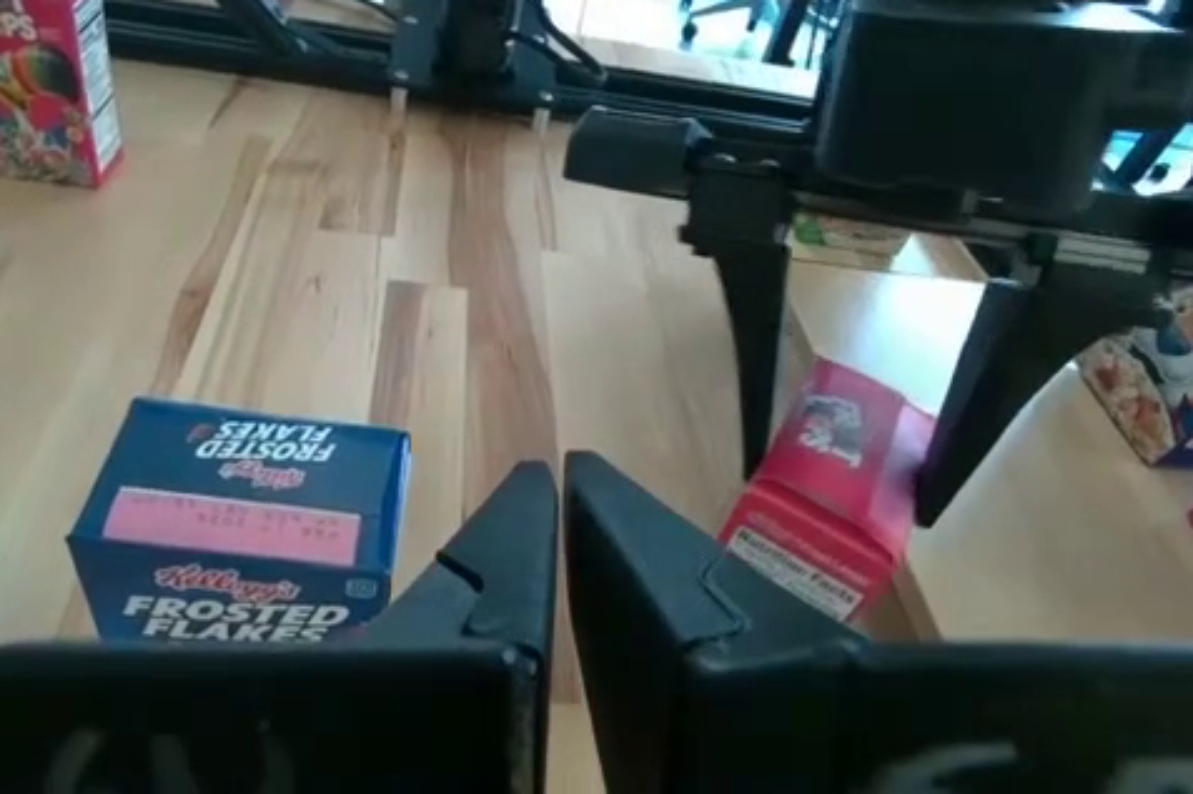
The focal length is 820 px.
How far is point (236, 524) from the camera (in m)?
0.18
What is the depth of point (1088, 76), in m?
0.14
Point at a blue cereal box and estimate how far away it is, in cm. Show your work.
Location: (234, 539)
Edge pixels: (84, 513), (395, 553)
Span in pixels = √((395 - 84)² + (553 - 513)²) = 314 px
Actual span ≈ 6.9 cm
Depth = focal length × actual span / span in pixels = 820 × 6.9 / 314 = 18.0 cm
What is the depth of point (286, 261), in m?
0.45
